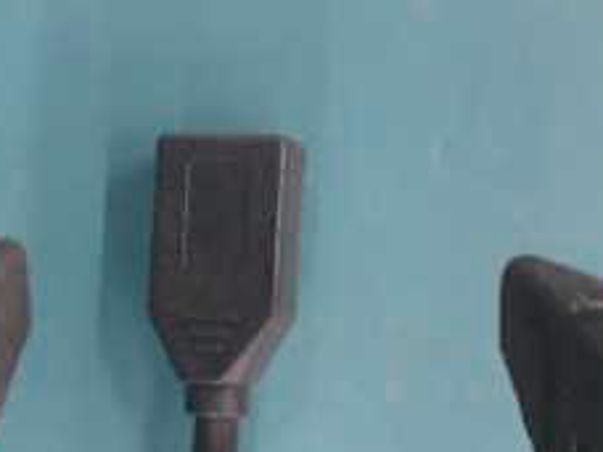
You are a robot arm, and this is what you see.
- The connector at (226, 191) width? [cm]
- 1.8cm
